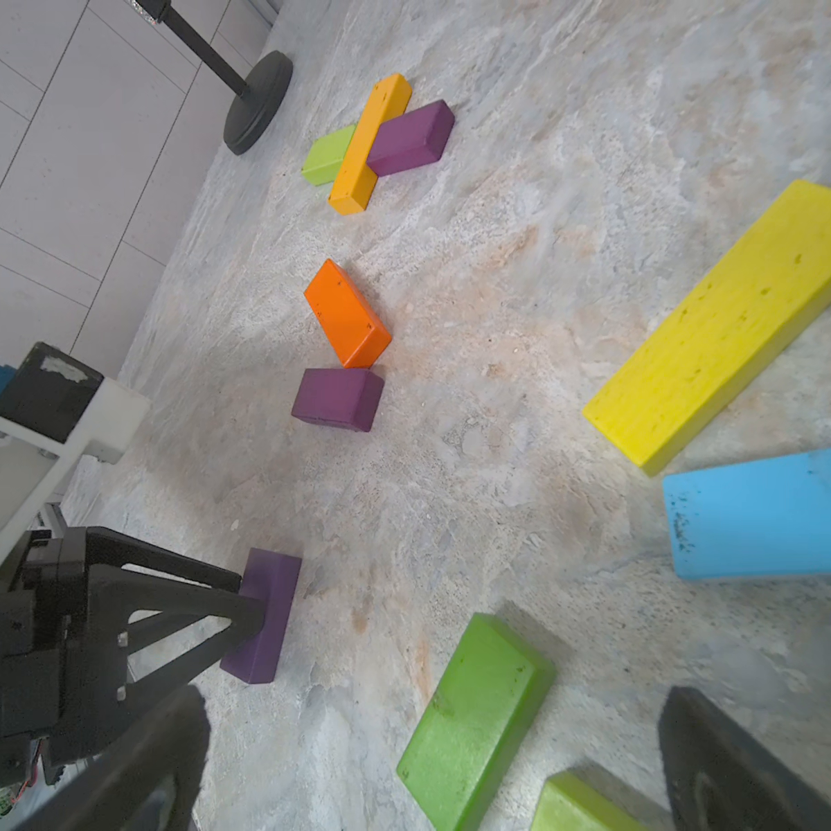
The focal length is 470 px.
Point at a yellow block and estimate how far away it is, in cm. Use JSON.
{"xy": [820, 235], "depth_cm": 13.4}
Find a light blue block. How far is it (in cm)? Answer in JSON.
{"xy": [807, 526], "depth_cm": 11.7}
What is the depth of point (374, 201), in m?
0.33
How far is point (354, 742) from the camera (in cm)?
20.1
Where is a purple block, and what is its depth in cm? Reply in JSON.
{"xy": [409, 140], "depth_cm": 29.2}
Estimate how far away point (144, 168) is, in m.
0.65
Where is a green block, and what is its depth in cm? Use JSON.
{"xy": [497, 676], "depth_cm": 15.6}
